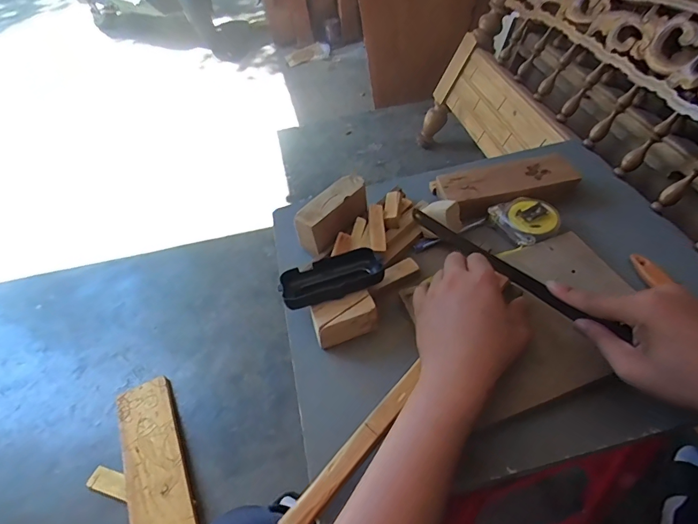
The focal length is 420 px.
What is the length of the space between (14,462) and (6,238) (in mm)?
1252

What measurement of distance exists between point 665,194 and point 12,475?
4.688ft

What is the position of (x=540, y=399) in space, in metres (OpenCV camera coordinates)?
(0.172, 0.123, 0.375)

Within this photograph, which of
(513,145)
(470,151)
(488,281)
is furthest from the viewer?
(470,151)

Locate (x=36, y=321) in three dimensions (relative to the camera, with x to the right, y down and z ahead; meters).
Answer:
(-0.880, 0.168, 1.191)

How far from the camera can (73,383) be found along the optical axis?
1039mm

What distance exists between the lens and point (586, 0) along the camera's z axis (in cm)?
98.1

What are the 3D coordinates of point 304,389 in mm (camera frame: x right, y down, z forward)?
(-44, 126, 415)

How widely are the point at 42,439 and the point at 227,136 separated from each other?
1.525m

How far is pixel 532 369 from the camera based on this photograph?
1.282 ft

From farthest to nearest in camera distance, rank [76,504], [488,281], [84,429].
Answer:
[84,429] → [76,504] → [488,281]

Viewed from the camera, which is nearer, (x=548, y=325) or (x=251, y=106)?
(x=548, y=325)

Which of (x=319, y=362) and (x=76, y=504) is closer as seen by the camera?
(x=319, y=362)

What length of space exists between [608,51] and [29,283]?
1679 millimetres

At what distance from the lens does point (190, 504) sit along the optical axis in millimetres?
808

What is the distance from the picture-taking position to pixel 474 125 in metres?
1.231

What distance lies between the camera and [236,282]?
4.029 ft

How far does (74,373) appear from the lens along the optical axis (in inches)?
41.37

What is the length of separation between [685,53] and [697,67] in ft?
0.179

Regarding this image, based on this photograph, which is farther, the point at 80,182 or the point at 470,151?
the point at 80,182

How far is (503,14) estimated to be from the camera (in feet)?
3.956

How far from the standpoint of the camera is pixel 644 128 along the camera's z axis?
2.999ft

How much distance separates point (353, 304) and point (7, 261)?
201.8cm
